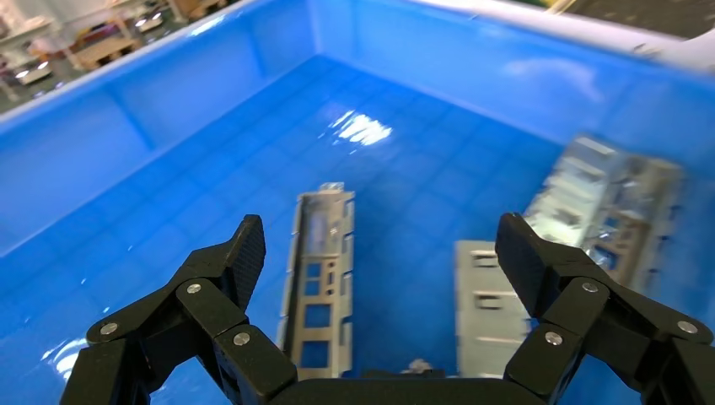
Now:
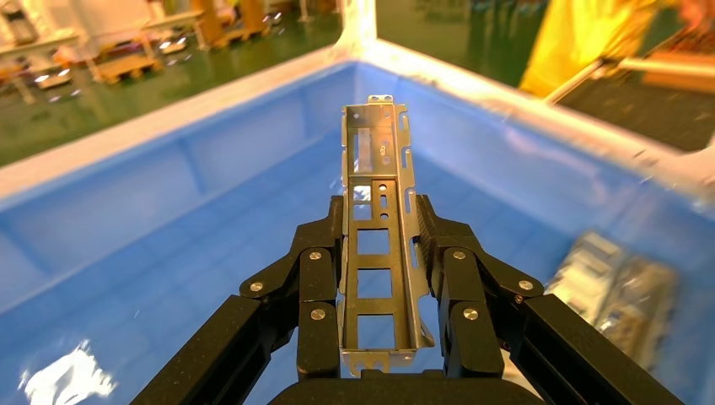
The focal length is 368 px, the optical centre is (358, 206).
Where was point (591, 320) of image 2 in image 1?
[584, 229]
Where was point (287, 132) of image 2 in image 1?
[237, 72]
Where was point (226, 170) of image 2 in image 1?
[173, 121]
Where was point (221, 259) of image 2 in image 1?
[174, 215]
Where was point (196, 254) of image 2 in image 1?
[147, 213]
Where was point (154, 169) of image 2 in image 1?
[83, 124]
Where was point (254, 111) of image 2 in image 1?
[191, 49]
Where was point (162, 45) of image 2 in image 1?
[138, 24]
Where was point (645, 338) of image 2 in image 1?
[647, 241]
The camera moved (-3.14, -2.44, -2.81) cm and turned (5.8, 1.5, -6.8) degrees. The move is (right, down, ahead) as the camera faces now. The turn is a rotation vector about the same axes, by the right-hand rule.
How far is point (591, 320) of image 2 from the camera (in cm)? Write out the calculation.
Match in image 1: (584, 229)
Lens distortion: small
With the camera's turn undone = (584, 229) rotated by (-5.8, -1.5, 6.8) degrees = (568, 292)
Shift in y = 292 - 320 = -28 px
Pixels from centre = 292 - 206 = 86 px
Depth = (focal length * move down - pixels from centre * move ahead) / shift = (368 * (-2.44) - 86 * (-2.81)) / (-28) = (-897.92 - (-241.66)) / (-28) = -656.26 / (-28) = 23.4 cm
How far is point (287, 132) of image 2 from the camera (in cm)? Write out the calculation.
Match in image 1: (237, 72)
Lens distortion: small
With the camera's turn undone = (237, 72) rotated by (-5.8, -1.5, 6.8) degrees = (245, 98)
Shift in x = 245 - 287 = -42 px
Pixels from centre = 245 - 358 = -113 px
Depth = (focal length * move right - pixels from centre * move ahead) / shift = (368 * (-3.14) - (-113) * (-2.81)) / (-42) = (-1155.52 - 317.53) / (-42) = -1473.05 / (-42) = 35.1 cm
